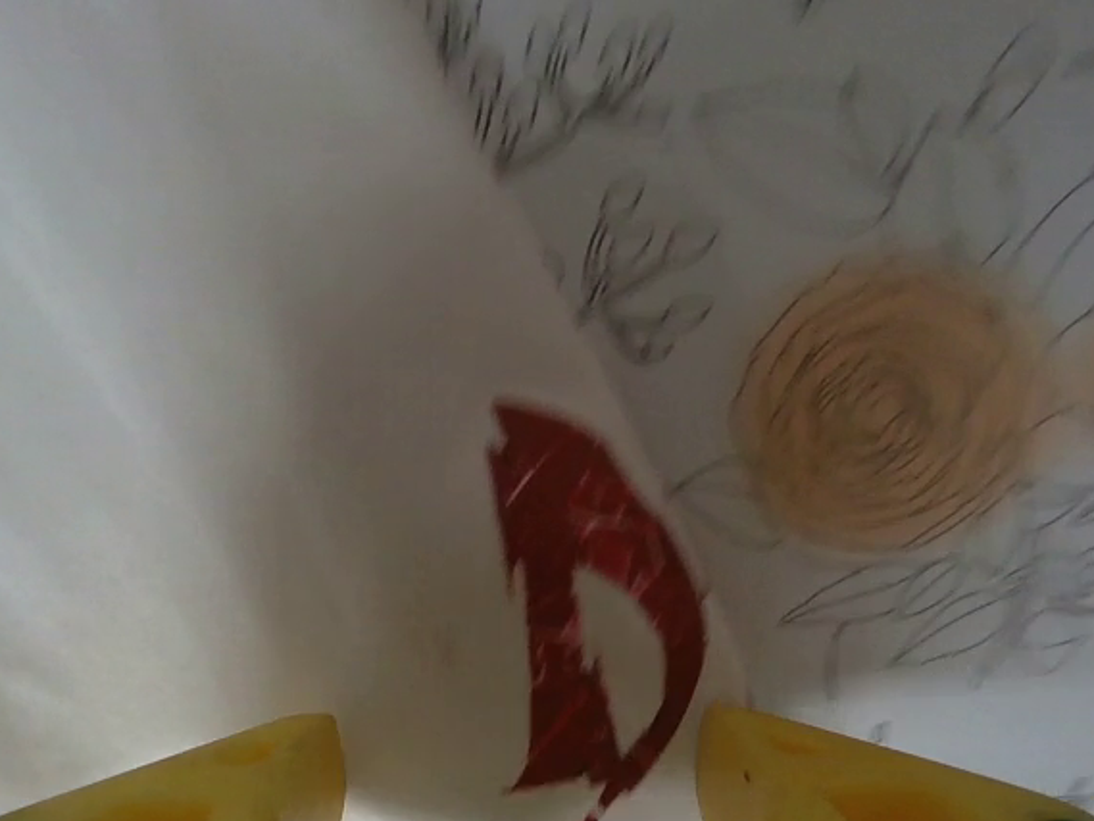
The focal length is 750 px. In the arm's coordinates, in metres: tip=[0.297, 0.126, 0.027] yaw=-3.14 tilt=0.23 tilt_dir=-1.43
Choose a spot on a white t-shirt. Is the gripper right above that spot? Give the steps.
White t-shirt: pixel (181, 347)
Where the gripper would land: (522, 685)
Offset right in the image ≈ -0.042 m
Offset up in the image ≈ 0.049 m
Image right, in the arm's axes = (cos(yaw), sin(yaw)) = (cos(-3.14), sin(-3.14)) = (-1.000, -0.002)
Image up, in the arm's axes = (-sin(yaw), cos(yaw)) = (0.002, -1.000)
Move = offset right * image right + offset up * image up = -0.042 * (-1.000, -0.002) + 0.049 * (0.002, -1.000) = (0.042, -0.049) m
New position = tip + move = (0.297, 0.126) + (0.042, -0.049) = (0.339, 0.077) m
Length of the move = sqrt(0.042^2 + (-0.049)^2) = 0.065 m
Lined up (within 0.02 m)? 0.065 >= 0.02, so no
